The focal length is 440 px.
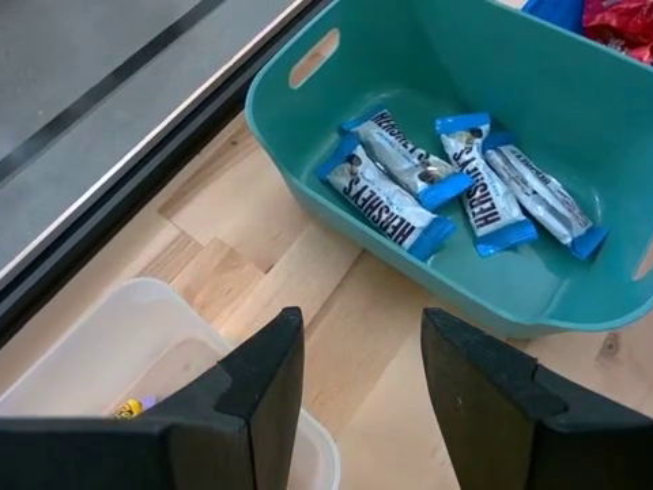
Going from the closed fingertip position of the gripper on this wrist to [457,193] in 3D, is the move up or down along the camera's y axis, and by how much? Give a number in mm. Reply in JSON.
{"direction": "up", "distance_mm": 50}

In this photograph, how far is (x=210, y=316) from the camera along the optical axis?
254 millimetres

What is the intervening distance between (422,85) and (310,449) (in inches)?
9.34

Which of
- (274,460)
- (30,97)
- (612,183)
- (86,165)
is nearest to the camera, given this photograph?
(274,460)

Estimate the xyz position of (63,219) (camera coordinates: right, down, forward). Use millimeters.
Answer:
(-163, -16, 270)

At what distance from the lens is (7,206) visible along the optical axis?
4.232 feet

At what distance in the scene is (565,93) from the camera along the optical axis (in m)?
0.24

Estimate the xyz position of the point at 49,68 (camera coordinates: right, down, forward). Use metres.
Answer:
(-0.968, -0.616, 1.524)

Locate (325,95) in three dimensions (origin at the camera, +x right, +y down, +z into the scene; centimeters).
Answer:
(0.0, -9.3, 27.5)

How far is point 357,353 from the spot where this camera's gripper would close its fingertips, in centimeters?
13.8

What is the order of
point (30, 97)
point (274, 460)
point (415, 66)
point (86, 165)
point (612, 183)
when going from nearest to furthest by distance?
point (274, 460)
point (612, 183)
point (415, 66)
point (86, 165)
point (30, 97)

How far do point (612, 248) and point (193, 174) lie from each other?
0.26m

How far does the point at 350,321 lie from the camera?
0.817ft

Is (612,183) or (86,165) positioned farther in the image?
(86,165)

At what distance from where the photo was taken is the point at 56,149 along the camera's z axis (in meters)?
1.37

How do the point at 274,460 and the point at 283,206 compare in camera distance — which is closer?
the point at 274,460

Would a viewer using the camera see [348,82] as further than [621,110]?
Yes

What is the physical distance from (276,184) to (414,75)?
0.387 feet

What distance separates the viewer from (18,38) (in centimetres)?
159.3

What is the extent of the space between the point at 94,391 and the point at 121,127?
53.39 inches

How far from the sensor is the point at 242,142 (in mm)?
305

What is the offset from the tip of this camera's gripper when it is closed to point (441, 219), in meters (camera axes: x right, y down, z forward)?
(0.056, -0.034, 0.142)

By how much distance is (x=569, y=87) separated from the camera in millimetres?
243

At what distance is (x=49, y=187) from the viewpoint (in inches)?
51.65

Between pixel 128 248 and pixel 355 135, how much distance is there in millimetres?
162

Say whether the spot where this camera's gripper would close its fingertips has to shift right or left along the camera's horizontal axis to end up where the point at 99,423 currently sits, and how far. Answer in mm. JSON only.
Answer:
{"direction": "left", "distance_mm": 28}

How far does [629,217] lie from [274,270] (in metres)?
0.20
